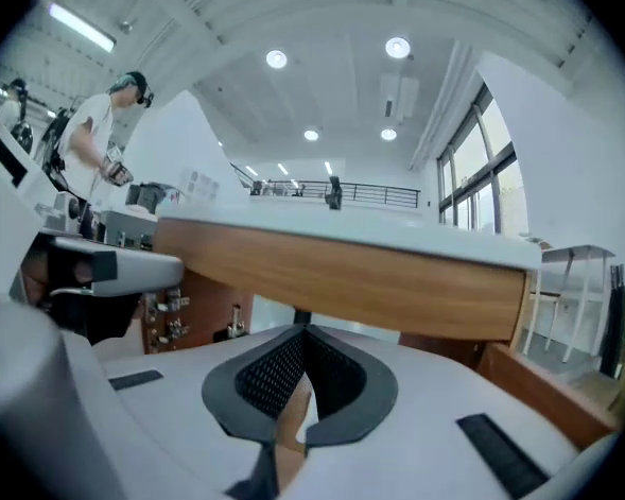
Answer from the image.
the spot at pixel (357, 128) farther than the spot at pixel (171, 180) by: 264 cm.
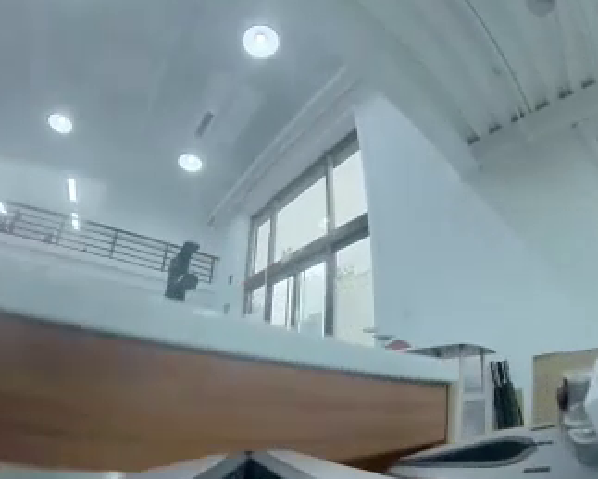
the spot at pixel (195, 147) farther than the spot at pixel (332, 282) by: 179 cm.
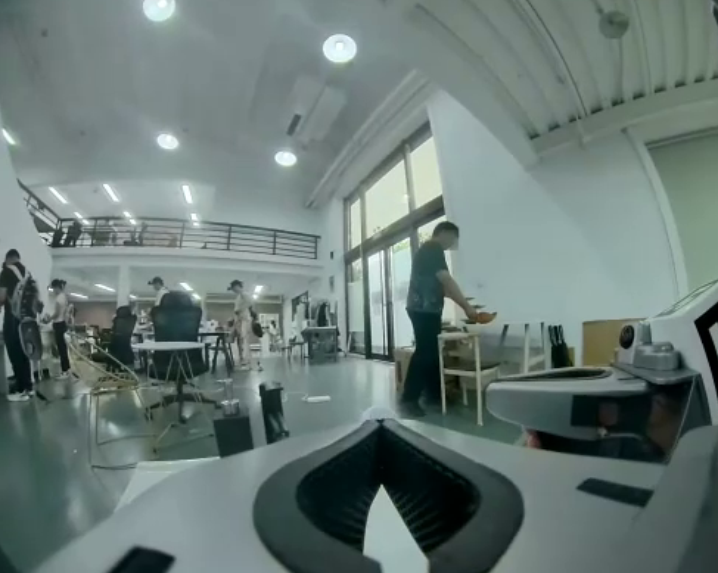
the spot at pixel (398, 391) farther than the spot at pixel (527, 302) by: 41 cm.
